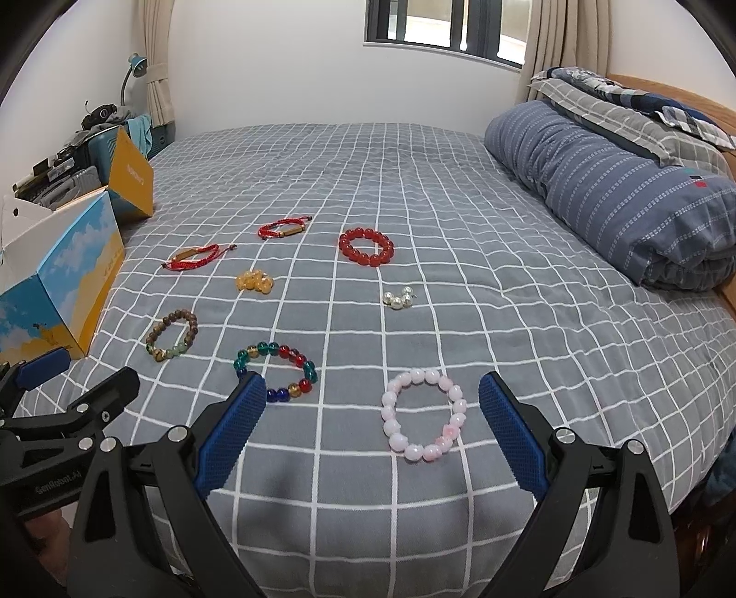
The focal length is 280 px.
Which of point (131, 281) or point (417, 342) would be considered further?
point (131, 281)

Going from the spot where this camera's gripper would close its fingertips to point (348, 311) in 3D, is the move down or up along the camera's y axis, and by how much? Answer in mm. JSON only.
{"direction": "up", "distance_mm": 25}

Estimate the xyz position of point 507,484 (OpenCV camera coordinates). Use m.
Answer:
(0.088, 0.123, 0.144)

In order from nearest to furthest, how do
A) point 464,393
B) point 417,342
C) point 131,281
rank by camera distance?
point 464,393, point 417,342, point 131,281

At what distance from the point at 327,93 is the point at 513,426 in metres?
1.30

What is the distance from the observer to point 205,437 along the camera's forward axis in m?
0.07

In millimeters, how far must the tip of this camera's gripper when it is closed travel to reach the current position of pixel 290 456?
90

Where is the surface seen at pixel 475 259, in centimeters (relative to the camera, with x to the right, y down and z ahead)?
(13.2, -5.2, 35.4)

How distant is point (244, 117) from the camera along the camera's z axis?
100.7cm

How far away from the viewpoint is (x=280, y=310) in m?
0.26

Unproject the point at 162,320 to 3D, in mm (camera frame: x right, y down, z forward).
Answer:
(-225, 23, 236)

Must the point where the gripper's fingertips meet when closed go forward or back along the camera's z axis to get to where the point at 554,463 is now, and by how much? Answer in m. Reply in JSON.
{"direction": "back", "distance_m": 0.070}

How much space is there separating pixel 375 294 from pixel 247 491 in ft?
0.71

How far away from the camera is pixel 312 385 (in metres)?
0.21

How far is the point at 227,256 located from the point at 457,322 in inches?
11.26

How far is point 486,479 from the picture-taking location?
150 millimetres

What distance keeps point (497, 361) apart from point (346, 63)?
124.3 centimetres

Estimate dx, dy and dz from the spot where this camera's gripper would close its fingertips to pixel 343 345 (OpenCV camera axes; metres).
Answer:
(-0.028, 0.003, 0.109)

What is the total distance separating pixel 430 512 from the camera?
13.5cm

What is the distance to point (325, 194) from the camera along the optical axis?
0.53m

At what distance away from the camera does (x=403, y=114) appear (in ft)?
3.36

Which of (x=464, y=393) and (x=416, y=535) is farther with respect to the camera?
(x=464, y=393)

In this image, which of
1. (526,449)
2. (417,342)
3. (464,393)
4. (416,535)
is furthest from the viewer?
(417,342)

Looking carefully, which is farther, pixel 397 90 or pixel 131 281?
pixel 397 90

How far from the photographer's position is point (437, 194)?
0.57 metres

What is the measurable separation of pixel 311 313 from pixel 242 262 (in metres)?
0.13
